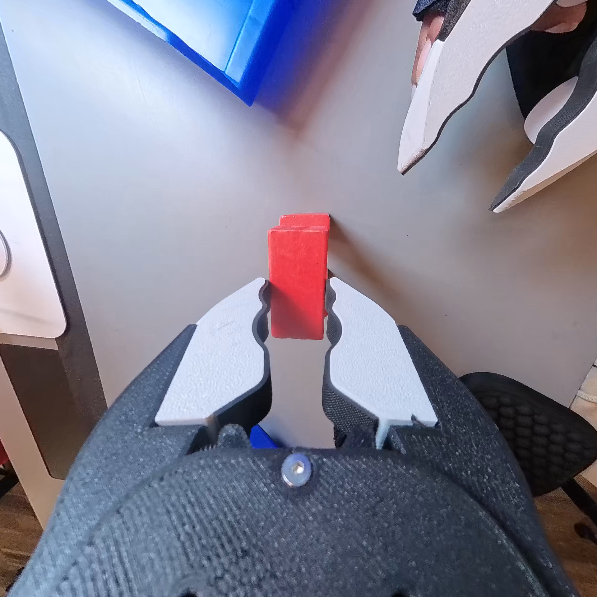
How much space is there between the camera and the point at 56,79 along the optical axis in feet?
0.711

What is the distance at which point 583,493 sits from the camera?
54.3 cm

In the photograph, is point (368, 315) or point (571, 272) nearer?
point (368, 315)

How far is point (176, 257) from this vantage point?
26.2cm

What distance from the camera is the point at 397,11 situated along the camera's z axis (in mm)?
181

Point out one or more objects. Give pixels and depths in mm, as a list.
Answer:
- arch block [297, 278]: 131 mm

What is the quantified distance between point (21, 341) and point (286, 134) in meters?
0.411

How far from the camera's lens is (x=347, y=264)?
247 millimetres

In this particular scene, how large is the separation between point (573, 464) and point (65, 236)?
0.606 metres

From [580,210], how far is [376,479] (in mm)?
296

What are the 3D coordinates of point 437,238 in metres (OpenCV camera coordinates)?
(0.127, -0.056, 0.230)

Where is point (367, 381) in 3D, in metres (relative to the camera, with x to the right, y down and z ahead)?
(0.020, 0.024, 0.072)

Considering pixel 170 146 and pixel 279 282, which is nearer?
pixel 279 282

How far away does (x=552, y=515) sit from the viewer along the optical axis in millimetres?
1351

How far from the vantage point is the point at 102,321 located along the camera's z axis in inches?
11.78

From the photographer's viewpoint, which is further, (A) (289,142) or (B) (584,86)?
(A) (289,142)

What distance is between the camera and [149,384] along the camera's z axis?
71 millimetres

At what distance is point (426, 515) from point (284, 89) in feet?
0.867
